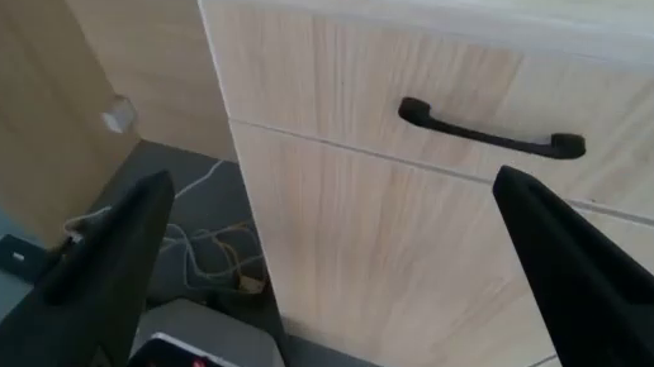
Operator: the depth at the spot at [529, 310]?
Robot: 56.3 cm
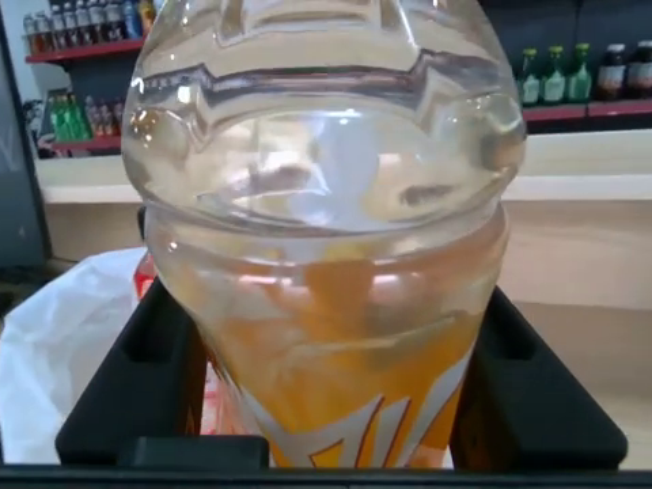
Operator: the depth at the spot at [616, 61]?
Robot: 141.0 cm
